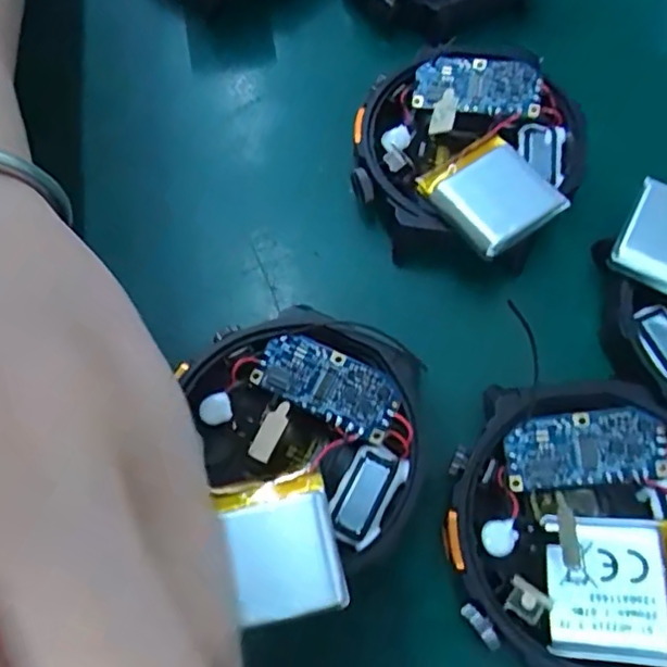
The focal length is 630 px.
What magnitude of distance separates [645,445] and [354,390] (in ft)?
0.17

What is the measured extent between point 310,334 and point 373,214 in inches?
1.30

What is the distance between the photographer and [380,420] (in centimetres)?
11.3

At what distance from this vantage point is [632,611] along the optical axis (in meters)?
0.10

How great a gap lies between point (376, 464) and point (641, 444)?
4.6 centimetres

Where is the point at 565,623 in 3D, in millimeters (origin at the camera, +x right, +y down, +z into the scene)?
(37, 47, 101)

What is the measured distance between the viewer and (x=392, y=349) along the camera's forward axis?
0.384ft

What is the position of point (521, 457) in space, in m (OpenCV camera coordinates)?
(0.033, 0.022, 0.110)

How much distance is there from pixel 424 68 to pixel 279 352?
0.239 feet

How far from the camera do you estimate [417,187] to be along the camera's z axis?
0.13 m

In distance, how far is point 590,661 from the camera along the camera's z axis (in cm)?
9.9

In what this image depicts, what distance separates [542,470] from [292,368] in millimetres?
48

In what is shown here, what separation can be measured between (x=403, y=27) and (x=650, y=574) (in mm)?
133

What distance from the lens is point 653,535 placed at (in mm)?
102

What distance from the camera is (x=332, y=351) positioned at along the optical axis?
0.12 metres

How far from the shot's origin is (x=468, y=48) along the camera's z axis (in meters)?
0.14

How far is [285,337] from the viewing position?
0.12 meters

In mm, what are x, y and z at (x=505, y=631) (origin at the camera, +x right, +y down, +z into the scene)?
(27, 47, 99)
